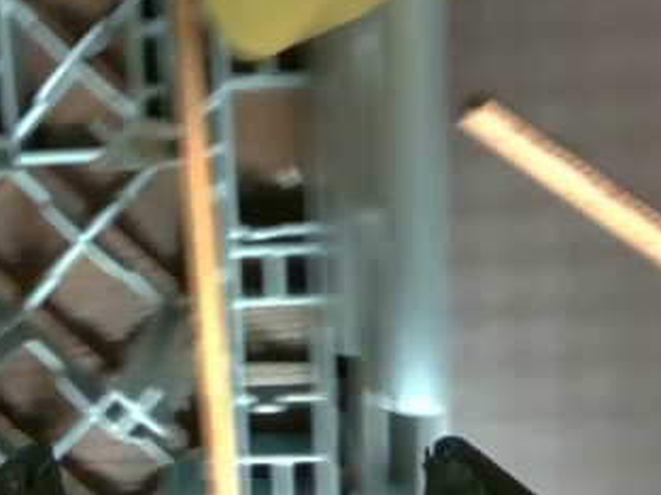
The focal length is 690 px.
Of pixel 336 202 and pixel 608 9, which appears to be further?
pixel 608 9

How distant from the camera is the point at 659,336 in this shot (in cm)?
24.3

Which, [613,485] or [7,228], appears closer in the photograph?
[7,228]

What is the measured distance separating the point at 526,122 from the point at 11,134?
0.160 meters

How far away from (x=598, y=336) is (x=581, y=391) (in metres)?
0.019

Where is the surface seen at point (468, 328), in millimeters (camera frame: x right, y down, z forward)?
(44, 26, 236)

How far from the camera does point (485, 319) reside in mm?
236

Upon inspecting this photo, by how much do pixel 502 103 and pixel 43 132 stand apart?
0.144 m

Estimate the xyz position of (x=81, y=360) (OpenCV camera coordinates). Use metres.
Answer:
(-0.082, 0.037, 0.220)

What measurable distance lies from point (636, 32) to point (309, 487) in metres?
0.177

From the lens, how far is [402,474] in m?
0.145

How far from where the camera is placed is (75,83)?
0.656 ft

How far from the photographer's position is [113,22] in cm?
19.5

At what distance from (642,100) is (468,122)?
0.180ft

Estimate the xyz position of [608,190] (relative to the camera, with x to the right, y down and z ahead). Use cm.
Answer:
(8.7, -1.9, 23.5)

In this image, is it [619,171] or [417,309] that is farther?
[619,171]

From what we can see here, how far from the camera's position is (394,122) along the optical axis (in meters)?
0.129

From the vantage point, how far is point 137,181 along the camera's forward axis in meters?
0.205

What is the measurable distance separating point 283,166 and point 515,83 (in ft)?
0.254

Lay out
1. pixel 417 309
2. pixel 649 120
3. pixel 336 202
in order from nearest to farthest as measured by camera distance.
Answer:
pixel 417 309, pixel 336 202, pixel 649 120

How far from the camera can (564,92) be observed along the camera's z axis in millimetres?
229

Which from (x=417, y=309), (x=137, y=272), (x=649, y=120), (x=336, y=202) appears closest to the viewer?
(x=417, y=309)

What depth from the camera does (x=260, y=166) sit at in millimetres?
219
